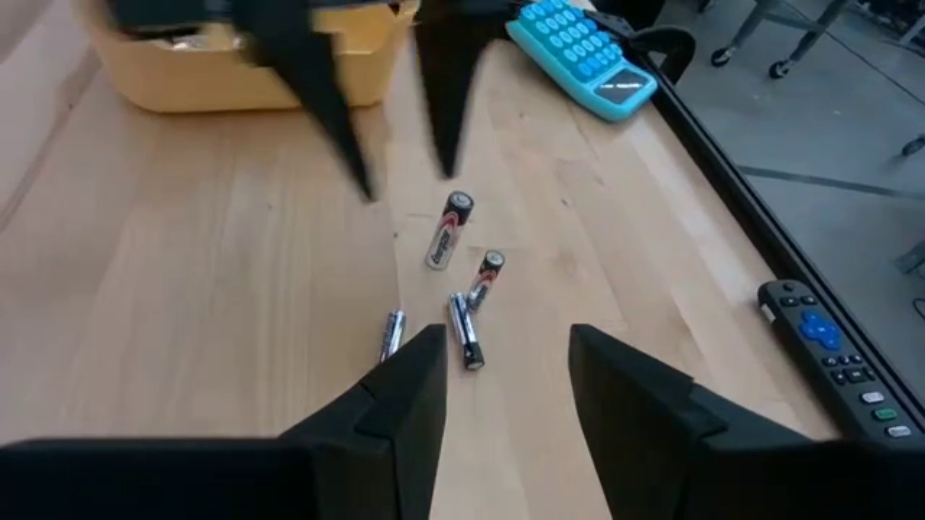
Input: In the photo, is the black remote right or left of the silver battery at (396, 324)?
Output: right
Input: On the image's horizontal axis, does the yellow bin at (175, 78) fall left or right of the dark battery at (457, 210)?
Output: left
